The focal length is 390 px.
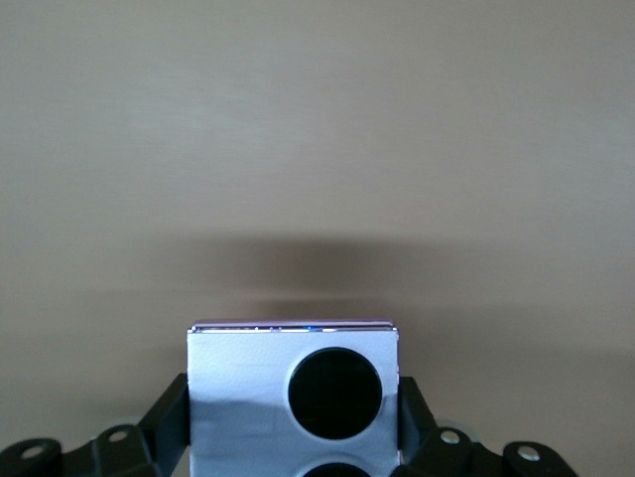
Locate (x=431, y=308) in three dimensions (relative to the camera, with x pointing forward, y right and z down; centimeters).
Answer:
(23.3, 6.7, 4.0)

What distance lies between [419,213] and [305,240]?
68mm

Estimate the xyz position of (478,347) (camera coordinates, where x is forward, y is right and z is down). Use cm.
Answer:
(23.9, 9.9, 6.5)

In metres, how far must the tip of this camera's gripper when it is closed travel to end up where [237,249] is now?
0.09

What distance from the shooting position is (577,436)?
25.5cm

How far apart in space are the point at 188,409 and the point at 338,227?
0.12 metres

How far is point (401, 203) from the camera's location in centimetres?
22.2

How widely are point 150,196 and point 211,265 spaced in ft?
0.17

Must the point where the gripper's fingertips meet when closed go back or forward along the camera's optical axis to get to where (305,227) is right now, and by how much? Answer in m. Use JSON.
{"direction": "forward", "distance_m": 0.055}

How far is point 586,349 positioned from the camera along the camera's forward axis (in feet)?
0.81

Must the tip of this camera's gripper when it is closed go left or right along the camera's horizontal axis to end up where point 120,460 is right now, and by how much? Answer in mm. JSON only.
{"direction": "left", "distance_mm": 41}

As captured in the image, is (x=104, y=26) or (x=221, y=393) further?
(x=104, y=26)

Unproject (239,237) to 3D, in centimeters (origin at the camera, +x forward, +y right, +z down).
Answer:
(21.7, -4.6, -0.3)

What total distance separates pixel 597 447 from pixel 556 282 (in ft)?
0.40

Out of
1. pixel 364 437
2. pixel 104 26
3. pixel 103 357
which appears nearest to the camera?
pixel 364 437

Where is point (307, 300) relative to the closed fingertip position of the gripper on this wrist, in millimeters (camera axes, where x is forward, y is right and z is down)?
(61, 2, -28)

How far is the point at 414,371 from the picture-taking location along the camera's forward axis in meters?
0.24

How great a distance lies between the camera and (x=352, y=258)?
224 mm

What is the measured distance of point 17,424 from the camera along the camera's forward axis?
0.729 feet

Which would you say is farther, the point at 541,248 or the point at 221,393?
the point at 541,248

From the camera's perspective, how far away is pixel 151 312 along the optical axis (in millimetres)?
219

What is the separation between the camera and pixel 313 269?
8.79 inches

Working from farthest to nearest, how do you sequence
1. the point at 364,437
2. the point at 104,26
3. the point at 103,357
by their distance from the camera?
1. the point at 103,357
2. the point at 104,26
3. the point at 364,437

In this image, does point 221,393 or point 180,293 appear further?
point 180,293

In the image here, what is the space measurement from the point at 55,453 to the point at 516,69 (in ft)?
0.86

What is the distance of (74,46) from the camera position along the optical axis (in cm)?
19.6

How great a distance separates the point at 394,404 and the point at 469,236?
130 mm
